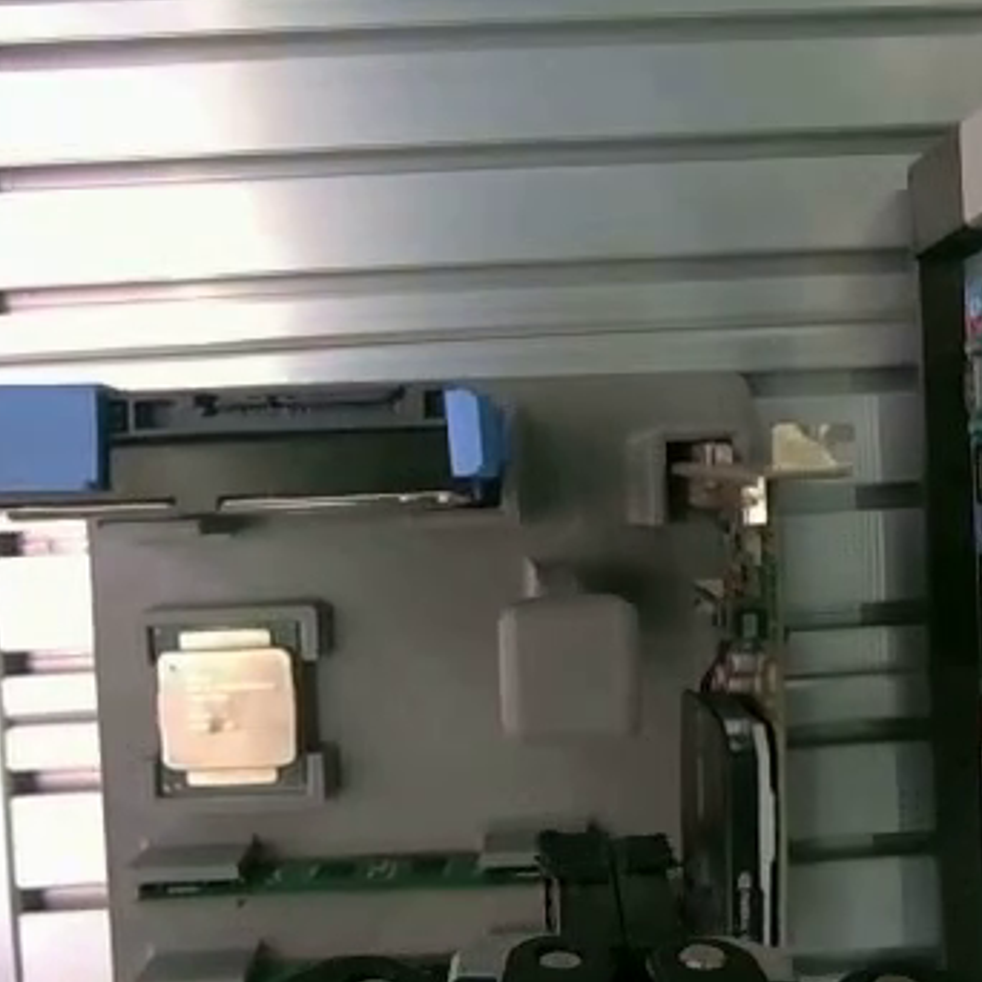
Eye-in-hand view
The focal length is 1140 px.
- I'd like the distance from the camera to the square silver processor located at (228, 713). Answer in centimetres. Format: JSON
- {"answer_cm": 35.6}
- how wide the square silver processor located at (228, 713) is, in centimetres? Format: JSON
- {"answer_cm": 4.4}
